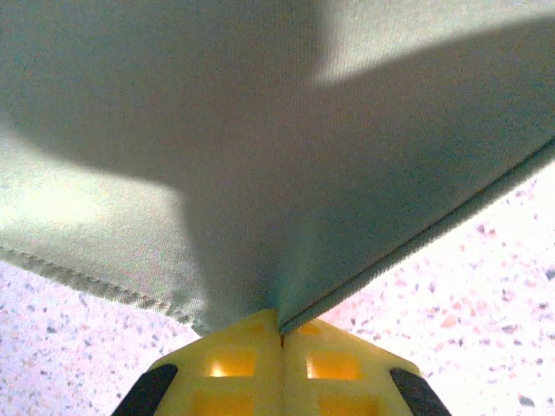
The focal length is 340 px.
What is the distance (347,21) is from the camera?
0.08 meters

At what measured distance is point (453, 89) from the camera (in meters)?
0.08

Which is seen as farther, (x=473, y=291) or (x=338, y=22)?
(x=473, y=291)

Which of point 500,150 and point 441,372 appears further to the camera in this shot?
point 441,372

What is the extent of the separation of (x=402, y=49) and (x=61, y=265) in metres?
0.13

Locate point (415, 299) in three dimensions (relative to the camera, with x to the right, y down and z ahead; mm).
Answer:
(42, 28, 102)

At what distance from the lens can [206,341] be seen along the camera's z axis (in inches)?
2.88

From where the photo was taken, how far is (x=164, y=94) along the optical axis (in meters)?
0.09

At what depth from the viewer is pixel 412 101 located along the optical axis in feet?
0.27

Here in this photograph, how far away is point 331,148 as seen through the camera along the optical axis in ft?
0.29

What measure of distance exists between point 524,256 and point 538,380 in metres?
0.05

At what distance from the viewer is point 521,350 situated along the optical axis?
0.10 meters

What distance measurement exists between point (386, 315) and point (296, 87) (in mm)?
74

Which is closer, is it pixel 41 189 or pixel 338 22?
pixel 338 22

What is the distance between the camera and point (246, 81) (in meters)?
0.09

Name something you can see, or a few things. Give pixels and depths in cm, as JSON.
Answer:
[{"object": "khaki skirt", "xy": [260, 130], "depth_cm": 9.0}, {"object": "speckled worktop", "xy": [486, 277], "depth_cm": 9.5}]

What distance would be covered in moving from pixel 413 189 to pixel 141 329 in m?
0.11

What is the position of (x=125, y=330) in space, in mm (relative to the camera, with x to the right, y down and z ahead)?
(-58, 47, 128)
